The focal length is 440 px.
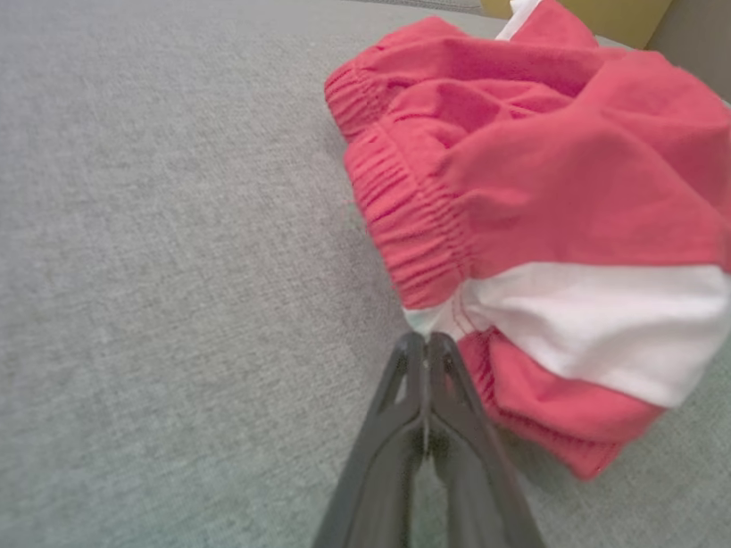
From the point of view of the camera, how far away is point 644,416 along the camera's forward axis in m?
0.089

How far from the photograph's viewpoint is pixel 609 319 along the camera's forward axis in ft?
0.295

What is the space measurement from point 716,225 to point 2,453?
0.155 m

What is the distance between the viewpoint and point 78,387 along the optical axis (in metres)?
0.100

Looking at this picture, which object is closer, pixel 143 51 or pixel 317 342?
pixel 317 342

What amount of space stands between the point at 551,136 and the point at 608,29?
0.768 metres

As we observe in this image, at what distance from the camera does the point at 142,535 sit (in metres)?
0.085

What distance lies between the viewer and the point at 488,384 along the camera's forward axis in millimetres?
107

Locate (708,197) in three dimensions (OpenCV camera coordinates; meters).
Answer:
(0.089, -0.020, 0.103)

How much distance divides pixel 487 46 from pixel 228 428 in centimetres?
15.7

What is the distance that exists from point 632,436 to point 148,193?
149 mm

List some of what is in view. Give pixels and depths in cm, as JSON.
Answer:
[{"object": "garment", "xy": [566, 167], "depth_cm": 9.4}]

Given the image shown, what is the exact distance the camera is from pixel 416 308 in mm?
104

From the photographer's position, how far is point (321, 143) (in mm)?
178

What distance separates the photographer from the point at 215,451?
0.318 ft

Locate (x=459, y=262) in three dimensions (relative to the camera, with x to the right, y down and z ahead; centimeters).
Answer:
(2.2, -0.3, 10.0)

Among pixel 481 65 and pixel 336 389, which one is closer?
pixel 336 389

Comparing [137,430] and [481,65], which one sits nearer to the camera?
[137,430]
